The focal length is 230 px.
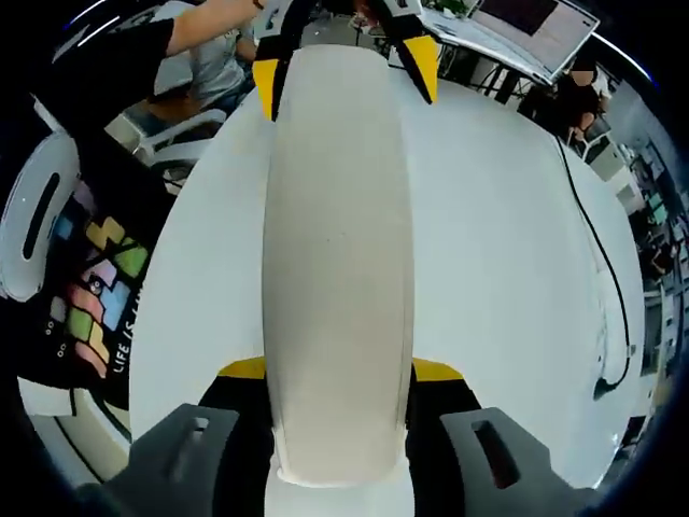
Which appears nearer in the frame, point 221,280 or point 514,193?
point 221,280

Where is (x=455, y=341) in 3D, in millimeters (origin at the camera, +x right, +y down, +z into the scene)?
(89, 66, 152)

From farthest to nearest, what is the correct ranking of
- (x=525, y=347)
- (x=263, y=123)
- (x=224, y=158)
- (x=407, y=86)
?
(x=407, y=86) → (x=263, y=123) → (x=224, y=158) → (x=525, y=347)

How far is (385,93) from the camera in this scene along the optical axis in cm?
9.0

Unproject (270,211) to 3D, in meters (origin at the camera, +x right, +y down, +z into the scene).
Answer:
(-0.026, -0.017, 0.080)

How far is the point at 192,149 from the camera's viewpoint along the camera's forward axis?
31.5 cm

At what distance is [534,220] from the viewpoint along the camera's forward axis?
0.198 meters

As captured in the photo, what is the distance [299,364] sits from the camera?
0.243 ft

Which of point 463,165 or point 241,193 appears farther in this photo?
point 463,165

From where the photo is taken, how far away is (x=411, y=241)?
0.084 m

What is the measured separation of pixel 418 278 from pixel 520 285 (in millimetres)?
115

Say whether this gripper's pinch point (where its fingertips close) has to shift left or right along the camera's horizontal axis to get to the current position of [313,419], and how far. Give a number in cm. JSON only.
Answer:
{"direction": "left", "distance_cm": 2.2}

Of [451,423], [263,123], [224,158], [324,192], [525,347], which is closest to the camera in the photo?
[451,423]

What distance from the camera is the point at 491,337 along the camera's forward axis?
0.153m

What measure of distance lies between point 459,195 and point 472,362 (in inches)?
6.14

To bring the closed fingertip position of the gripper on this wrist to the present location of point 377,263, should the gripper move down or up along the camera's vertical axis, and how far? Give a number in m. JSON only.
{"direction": "up", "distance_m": 0.053}

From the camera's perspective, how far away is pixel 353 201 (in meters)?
0.082

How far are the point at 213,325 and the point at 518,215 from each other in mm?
318

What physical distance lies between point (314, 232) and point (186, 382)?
16.7 cm

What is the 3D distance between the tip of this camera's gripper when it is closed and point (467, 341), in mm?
93

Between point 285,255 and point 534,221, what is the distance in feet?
0.923

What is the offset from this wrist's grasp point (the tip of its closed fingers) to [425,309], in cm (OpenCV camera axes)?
(5.3, -1.6, 3.3)

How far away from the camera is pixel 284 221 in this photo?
79 millimetres

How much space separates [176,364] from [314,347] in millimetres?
151

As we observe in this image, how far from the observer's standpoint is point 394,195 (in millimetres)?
84

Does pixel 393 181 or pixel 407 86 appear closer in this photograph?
pixel 393 181

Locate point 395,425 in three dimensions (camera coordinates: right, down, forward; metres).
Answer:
(0.023, 0.070, 0.074)
